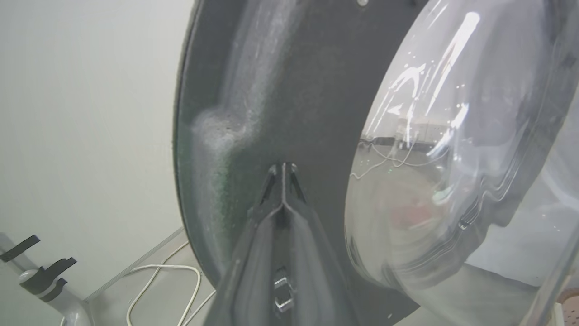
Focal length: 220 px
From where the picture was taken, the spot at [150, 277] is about 67.6 cm away.
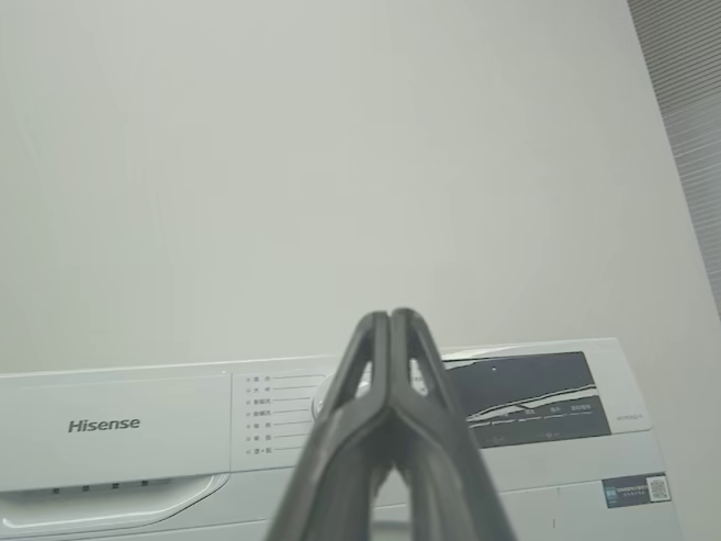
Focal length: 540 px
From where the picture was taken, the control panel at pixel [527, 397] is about 49.7 cm away.
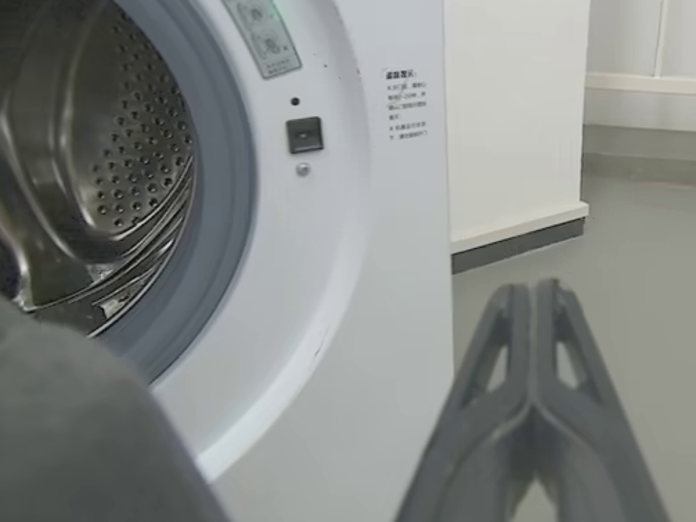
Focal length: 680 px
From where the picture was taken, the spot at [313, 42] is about 44.7 cm away.
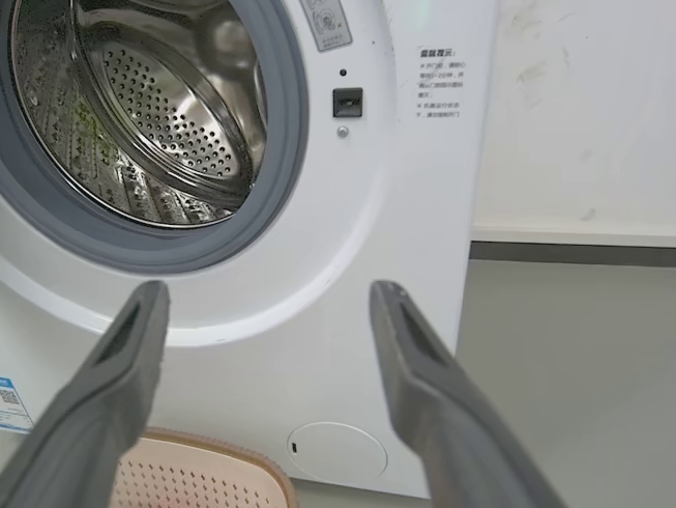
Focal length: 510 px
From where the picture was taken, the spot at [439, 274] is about 44.9 cm away.
